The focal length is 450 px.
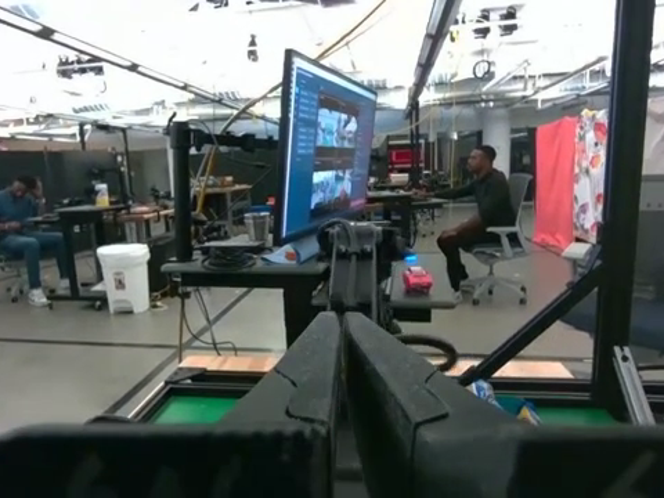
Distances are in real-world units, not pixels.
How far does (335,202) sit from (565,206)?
478.9 centimetres

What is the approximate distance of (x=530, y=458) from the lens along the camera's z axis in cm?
3.7

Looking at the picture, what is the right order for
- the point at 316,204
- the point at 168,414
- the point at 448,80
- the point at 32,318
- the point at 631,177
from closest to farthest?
the point at 631,177 < the point at 168,414 < the point at 316,204 < the point at 32,318 < the point at 448,80

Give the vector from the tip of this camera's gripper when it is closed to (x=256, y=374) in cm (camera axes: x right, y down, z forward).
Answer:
(-14.6, 21.6, 72.6)

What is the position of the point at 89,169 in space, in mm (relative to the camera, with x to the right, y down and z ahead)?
(-2394, -784, 4240)

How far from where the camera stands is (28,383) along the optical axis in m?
2.656

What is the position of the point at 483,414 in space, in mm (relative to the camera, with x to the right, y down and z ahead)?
(20, 22, 62)

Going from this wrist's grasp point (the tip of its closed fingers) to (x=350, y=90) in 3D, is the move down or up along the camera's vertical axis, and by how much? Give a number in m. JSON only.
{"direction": "up", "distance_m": 0.468}

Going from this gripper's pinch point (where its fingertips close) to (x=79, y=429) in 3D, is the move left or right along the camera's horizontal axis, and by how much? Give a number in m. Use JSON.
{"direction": "left", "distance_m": 0.022}

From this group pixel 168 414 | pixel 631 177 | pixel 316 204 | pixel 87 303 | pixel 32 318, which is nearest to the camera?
pixel 631 177

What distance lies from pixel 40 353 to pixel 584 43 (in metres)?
5.704

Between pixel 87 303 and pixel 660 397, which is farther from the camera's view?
pixel 87 303

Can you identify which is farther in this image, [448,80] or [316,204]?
[448,80]

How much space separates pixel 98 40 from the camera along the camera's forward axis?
12.998ft

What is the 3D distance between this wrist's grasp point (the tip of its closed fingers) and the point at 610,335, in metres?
0.737

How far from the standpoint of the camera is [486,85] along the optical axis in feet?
15.945

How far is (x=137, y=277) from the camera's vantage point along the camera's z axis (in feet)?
12.870

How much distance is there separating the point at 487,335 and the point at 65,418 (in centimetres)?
270.7

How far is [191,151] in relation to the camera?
1.248 metres

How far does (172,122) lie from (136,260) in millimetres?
3020

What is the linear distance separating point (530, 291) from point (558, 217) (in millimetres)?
1637

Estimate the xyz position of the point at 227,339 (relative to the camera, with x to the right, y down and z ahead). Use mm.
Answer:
(-787, 679, 3304)

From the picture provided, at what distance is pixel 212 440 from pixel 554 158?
237.10 inches

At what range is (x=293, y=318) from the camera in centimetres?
118.6

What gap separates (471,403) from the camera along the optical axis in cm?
6.5

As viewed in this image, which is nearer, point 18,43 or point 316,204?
point 316,204

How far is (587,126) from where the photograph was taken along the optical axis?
4.998 m
